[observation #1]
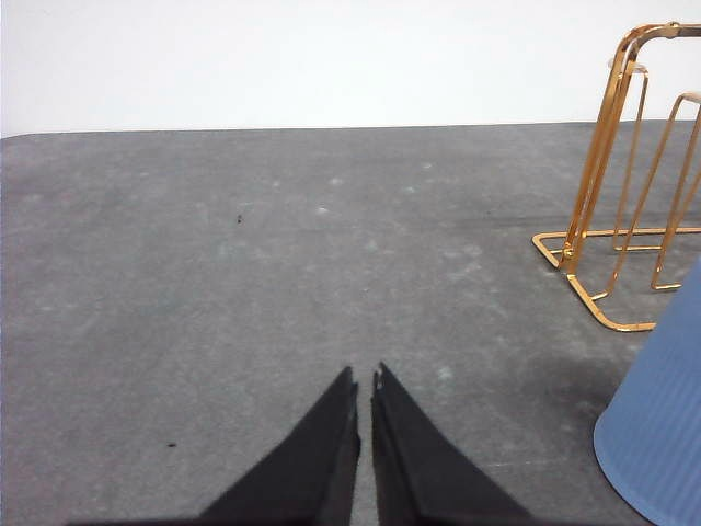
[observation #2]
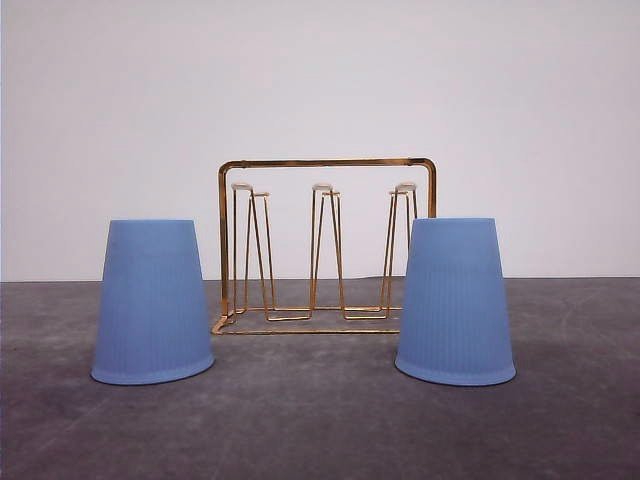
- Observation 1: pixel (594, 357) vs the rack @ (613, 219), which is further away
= rack @ (613, 219)
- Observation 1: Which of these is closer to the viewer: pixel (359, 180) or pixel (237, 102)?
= pixel (359, 180)
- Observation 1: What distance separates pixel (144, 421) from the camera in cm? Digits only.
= 26.3
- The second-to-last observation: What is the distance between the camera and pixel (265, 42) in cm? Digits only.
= 64.5
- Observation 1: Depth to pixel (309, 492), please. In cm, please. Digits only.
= 7.4
